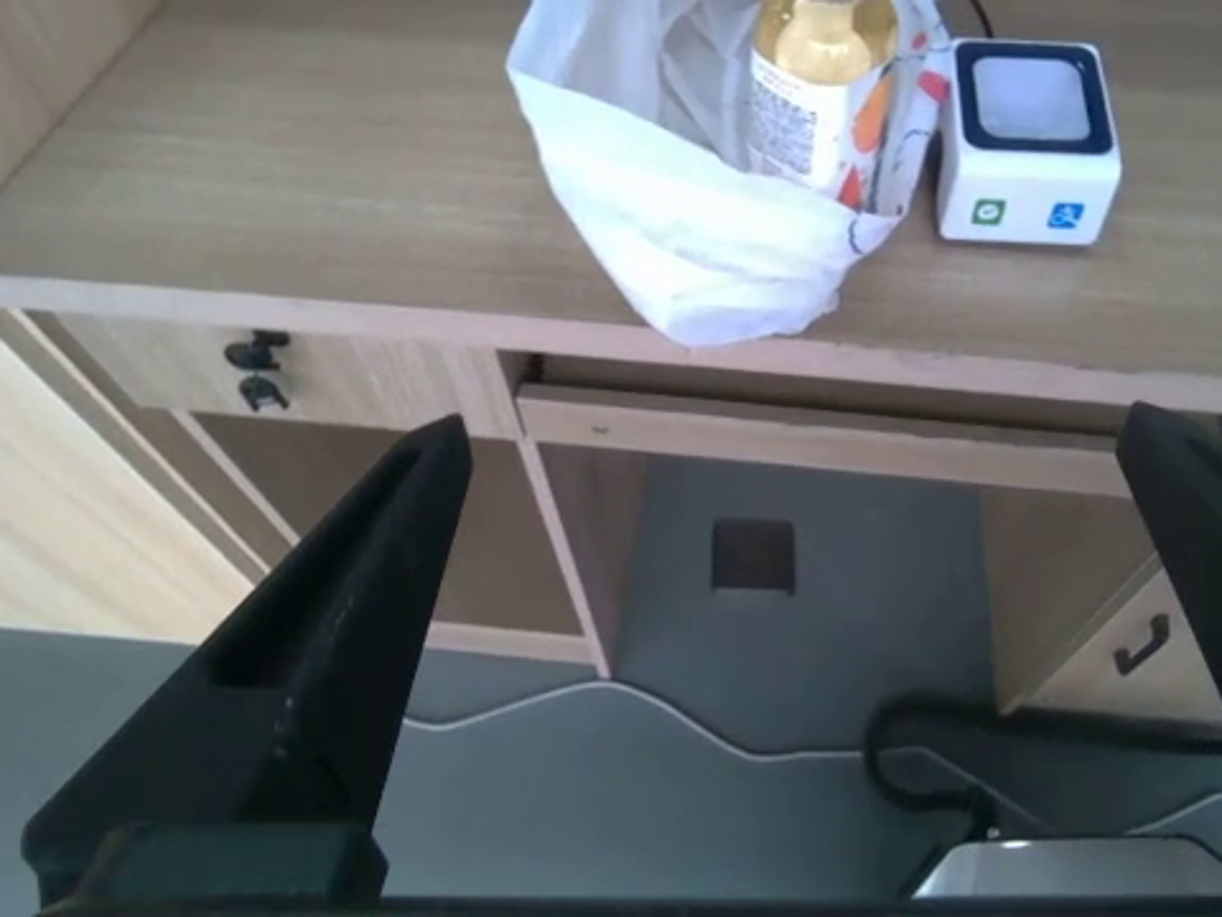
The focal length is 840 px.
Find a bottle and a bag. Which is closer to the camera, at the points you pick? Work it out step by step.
Bottle: at (823, 42), depth ~ 38.4 cm
Bag: at (726, 250), depth ~ 42.8 cm
Compare the depths: 38.4 < 42.8
Closer: bottle
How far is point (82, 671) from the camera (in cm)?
108.3
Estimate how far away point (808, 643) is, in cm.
112.7
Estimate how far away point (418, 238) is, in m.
0.51
